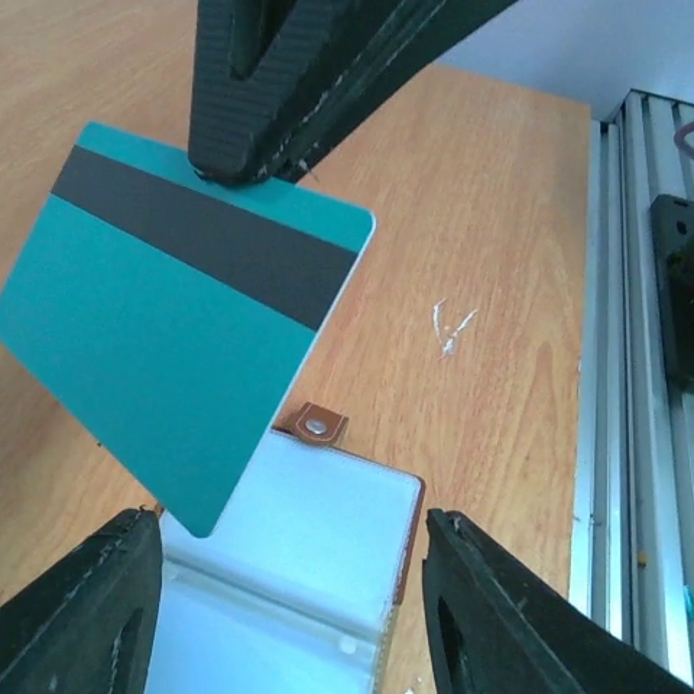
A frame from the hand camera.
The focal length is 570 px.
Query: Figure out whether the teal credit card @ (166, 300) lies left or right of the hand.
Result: left
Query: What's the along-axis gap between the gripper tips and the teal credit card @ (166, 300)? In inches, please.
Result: 0.8 inches
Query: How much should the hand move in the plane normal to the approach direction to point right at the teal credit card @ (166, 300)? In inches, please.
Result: left 0.9 inches, then up 1.4 inches
